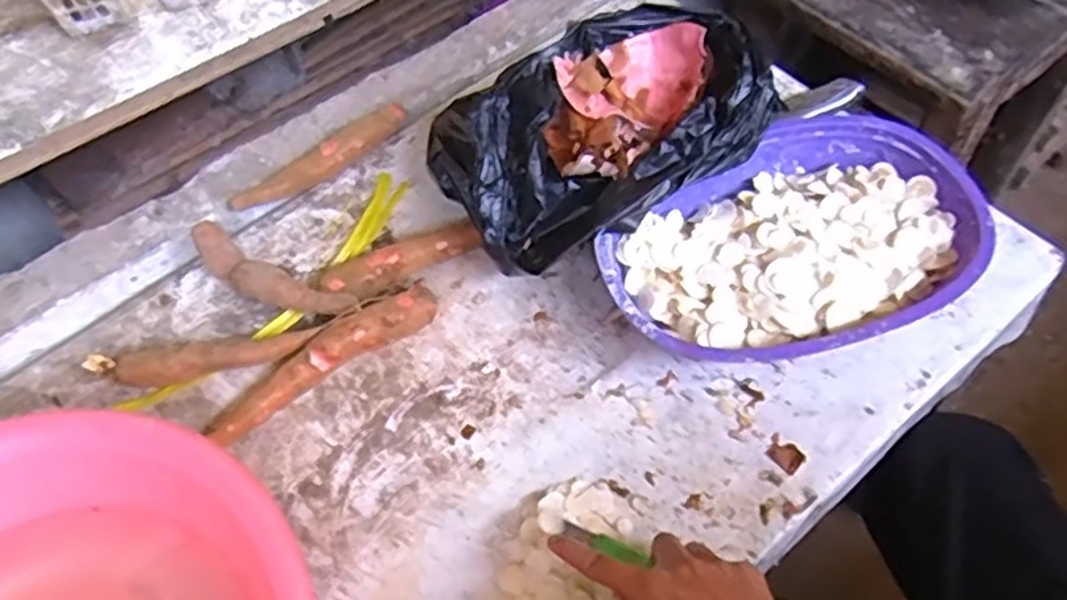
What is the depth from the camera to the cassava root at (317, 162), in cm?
79.3
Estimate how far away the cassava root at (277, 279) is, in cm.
71.6
